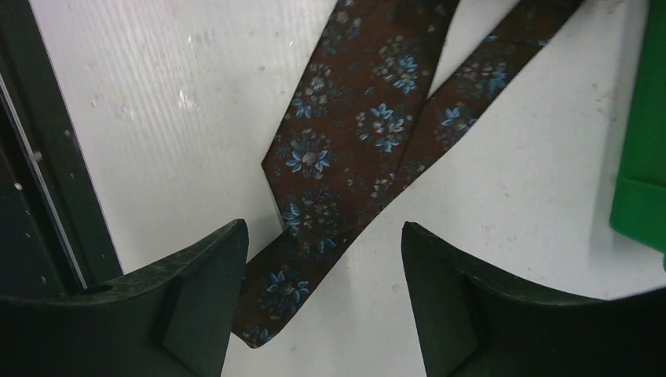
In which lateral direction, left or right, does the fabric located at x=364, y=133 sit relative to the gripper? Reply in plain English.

Looks like right.

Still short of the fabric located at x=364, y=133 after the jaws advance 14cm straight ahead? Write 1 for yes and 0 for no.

0

